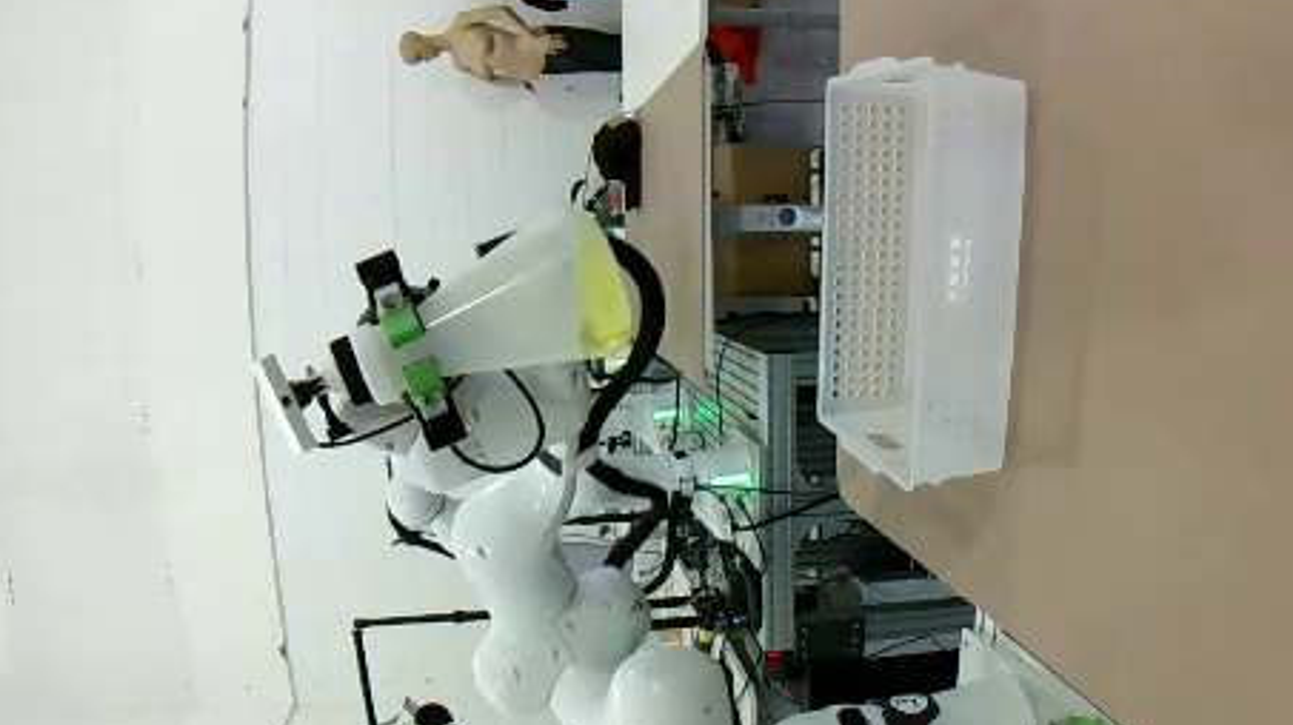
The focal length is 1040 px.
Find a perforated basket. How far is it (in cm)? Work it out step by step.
Position in the image: (923, 138)
Edges: (910, 486), (929, 62)
Span in pixels = sqrt((929 - 910)^2 + (486 - 62)^2) = 424 px
Physical span: about 28.8 cm
Depth = focal length * physical span / span in pixels = 1040 * 28.8 / 424 = 70.6 cm
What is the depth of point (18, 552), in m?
4.641
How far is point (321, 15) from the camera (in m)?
4.387
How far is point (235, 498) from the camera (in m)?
4.843
